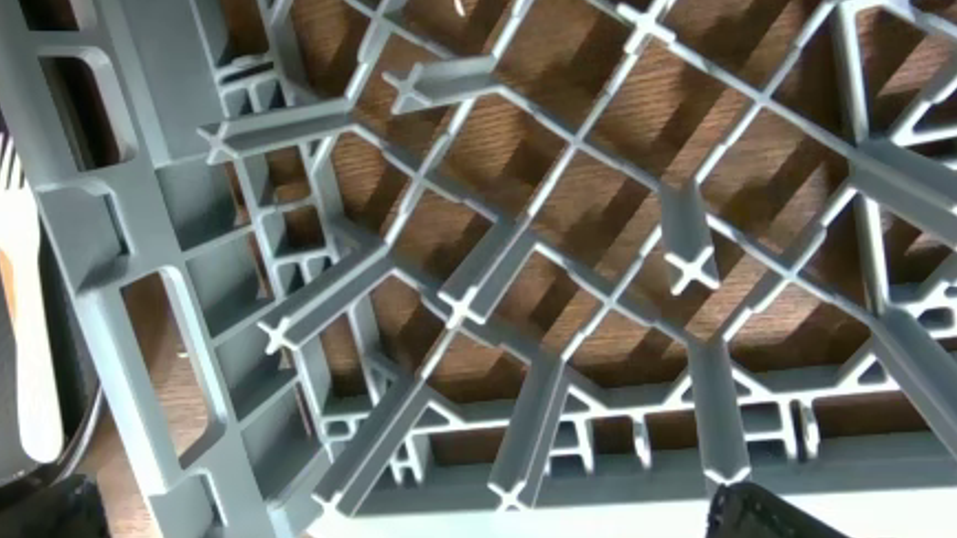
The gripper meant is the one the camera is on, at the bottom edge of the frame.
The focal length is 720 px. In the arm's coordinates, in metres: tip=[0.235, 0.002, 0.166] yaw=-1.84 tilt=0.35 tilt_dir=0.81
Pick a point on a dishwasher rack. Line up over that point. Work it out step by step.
Dishwasher rack: pixel (636, 168)
Spot straight below the gripper: (562, 227)
Gap right in the picture ≈ 0.023 m
Gap up in the picture ≈ 0.024 m
Picture right, in the arm's axes = (cos(yaw), sin(yaw)) = (cos(-1.84), sin(-1.84)) = (-0.266, -0.964)
Picture up, in the arm's axes = (-sin(yaw), cos(yaw)) = (0.964, -0.266)
Move = gap right × picture right + gap up × picture up = 0.023 × (-0.266, -0.964) + 0.024 × (0.964, -0.266) = (0.017, -0.029) m
Goal = tip + move = (0.235, 0.002) + (0.017, -0.029) = (0.252, -0.027) m
Length of the move = √(0.017² + (-0.029)²) = 0.034 m
Lined up to begin with (within 0.02 m)? 0.034 ≥ 0.02, so no
